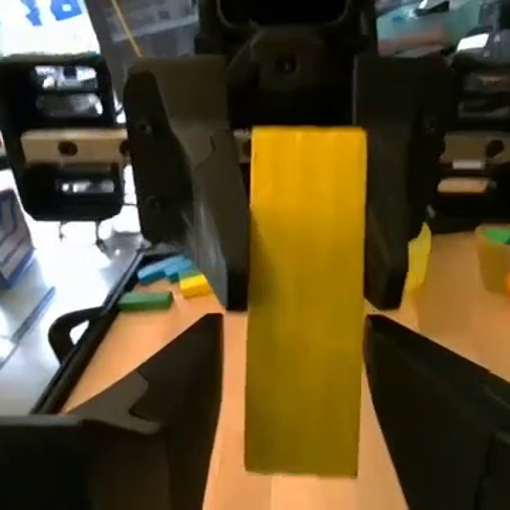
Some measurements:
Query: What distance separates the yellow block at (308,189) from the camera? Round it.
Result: Roughly 4 in.
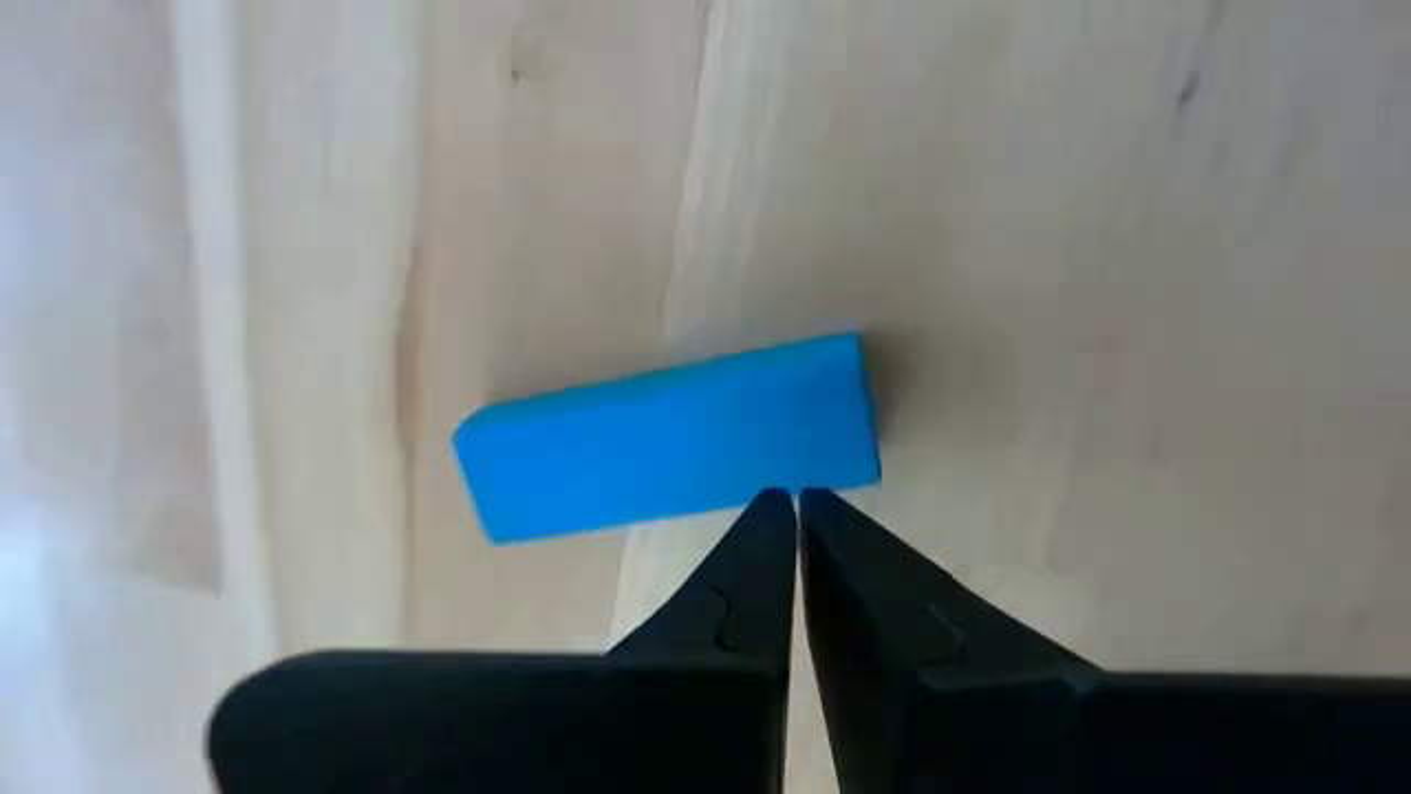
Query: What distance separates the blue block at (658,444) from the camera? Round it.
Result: Roughly 5 in.
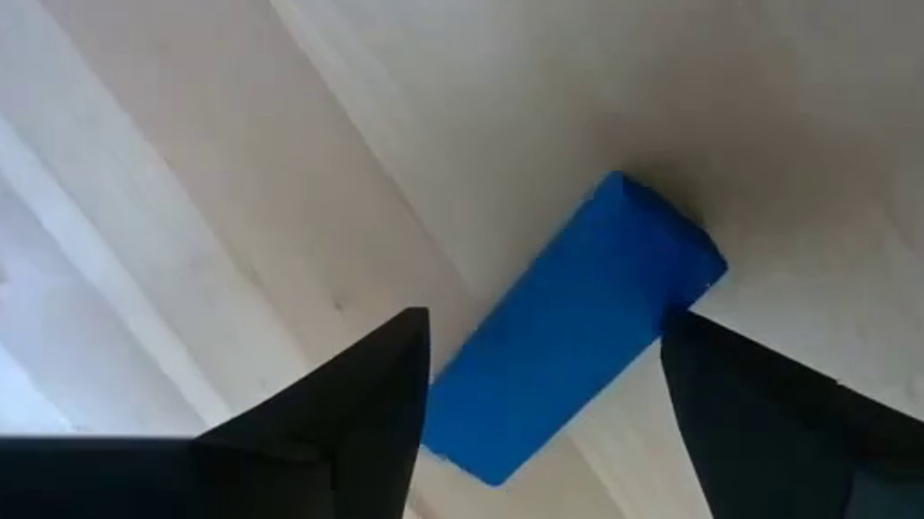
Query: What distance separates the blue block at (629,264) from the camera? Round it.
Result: Roughly 4 in.
